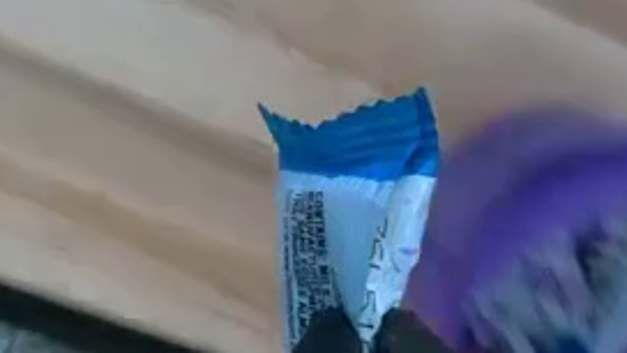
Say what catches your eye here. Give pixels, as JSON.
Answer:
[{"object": "blue-and-white candy", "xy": [356, 229]}]

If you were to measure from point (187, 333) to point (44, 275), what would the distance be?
0.210 feet

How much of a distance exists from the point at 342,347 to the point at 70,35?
212mm

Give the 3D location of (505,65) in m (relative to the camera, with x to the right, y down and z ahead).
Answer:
(0.071, -0.041, 0.282)

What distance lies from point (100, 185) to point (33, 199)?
0.090ft

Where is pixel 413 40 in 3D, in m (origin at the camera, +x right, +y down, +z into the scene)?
(0.036, -0.049, 0.276)

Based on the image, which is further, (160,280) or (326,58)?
(160,280)

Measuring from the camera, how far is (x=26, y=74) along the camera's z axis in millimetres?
273

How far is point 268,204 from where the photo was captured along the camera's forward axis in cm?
29.7

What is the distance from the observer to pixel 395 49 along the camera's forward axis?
0.277 metres

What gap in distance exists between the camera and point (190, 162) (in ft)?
0.950

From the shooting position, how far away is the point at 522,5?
27.4cm

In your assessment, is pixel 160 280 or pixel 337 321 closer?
pixel 337 321

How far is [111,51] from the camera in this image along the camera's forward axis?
27.2 centimetres

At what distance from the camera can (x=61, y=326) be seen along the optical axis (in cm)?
31.1

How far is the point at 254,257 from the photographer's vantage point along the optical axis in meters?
0.307

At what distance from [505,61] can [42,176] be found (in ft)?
0.595

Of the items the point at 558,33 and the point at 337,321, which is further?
the point at 558,33
